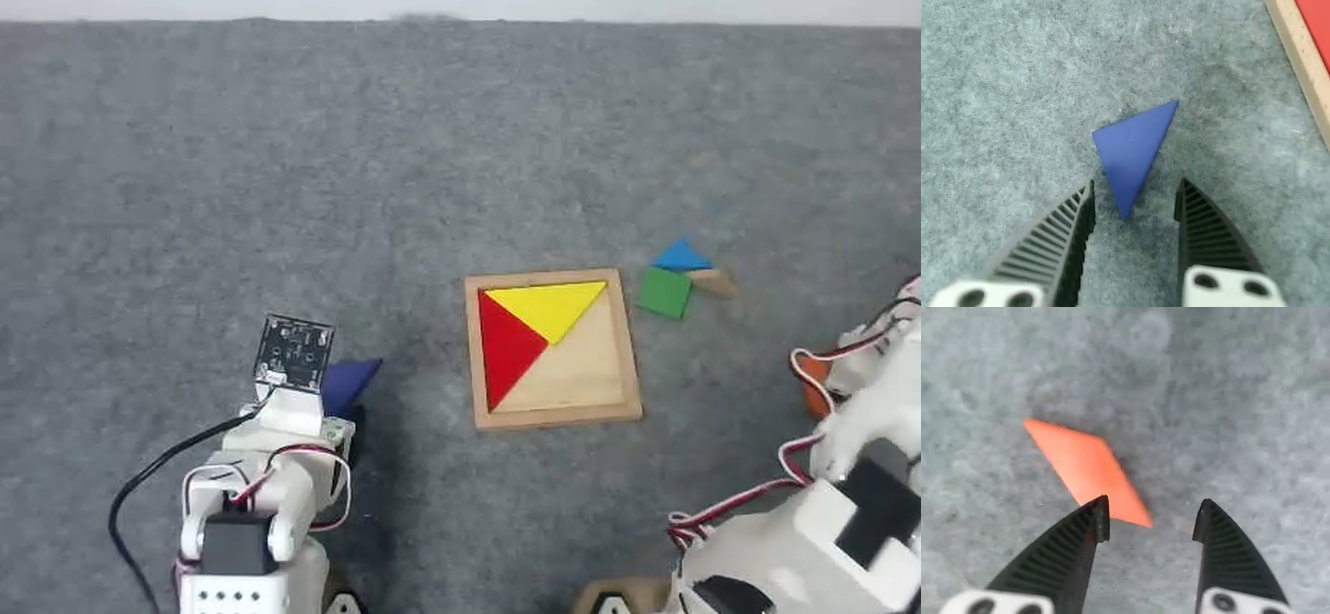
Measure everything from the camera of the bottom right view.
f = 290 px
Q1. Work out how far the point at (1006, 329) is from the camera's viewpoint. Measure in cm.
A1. I'd say 12.4 centimetres.

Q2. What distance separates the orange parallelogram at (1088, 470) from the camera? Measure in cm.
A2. It's roughly 14.3 centimetres from the lens.

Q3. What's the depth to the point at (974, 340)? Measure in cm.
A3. About 12.5 centimetres.

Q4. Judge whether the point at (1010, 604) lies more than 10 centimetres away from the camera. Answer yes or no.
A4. No

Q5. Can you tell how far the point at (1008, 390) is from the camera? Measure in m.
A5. Maybe 0.132 metres.

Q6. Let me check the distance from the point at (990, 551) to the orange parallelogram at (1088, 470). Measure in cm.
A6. The distance is about 7.2 centimetres.

